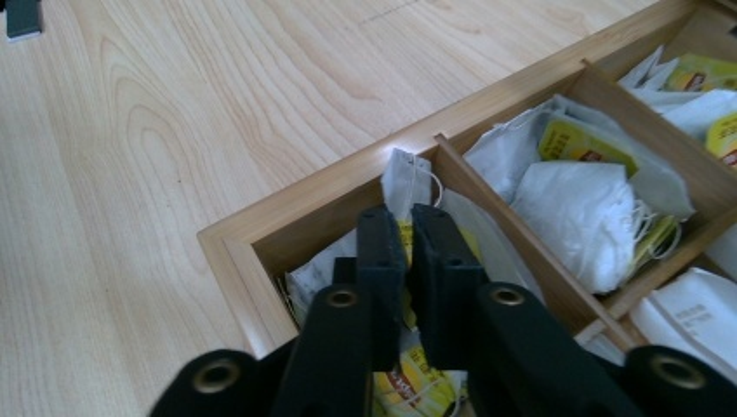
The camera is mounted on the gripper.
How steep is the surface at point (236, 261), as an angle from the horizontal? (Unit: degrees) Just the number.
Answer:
7
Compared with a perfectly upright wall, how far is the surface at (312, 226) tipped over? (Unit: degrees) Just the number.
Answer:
8
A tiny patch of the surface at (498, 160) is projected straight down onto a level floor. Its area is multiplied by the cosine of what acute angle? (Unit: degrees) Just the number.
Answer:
69
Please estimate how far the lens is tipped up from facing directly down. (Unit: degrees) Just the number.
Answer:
29
